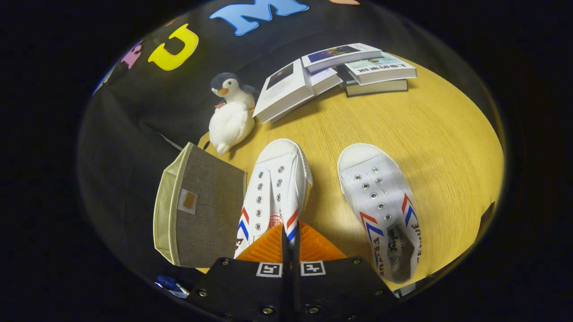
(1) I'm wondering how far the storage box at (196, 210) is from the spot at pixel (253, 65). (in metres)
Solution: 0.678
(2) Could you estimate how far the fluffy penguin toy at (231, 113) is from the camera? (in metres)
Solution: 0.379
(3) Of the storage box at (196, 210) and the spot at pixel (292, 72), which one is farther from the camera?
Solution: spot at pixel (292, 72)
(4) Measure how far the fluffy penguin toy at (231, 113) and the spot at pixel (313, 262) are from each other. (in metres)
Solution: 0.436
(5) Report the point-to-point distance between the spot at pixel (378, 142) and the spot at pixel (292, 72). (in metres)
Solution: 0.328
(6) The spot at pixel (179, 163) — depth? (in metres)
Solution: 0.268
